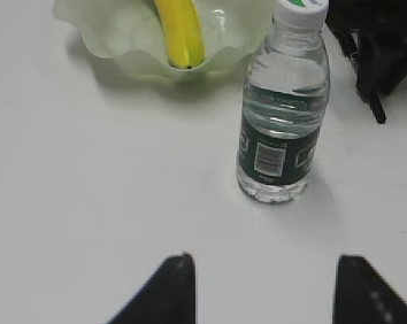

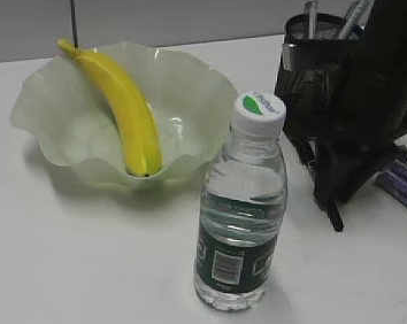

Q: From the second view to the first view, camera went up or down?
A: down
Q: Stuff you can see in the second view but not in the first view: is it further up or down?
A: up
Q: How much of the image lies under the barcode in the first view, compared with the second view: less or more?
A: more
